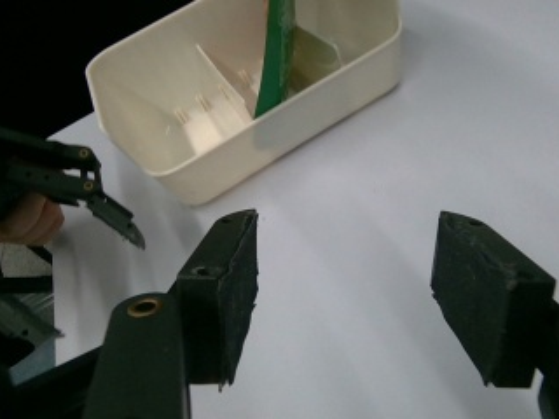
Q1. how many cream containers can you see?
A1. there's just one.

Q2. Does pixel <9, 212> or pixel <65, 384> sit farther from the camera? Return JSON.
A2. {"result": "pixel <9, 212>"}

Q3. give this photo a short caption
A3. gripper near a cream plastic bin

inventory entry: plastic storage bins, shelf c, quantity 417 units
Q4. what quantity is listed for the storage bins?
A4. the entry lists 417 units.

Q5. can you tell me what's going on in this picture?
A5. a dark gripper is open over a white surface, with a cream plastic container holding something green behind it and part of a hand at the left edge.

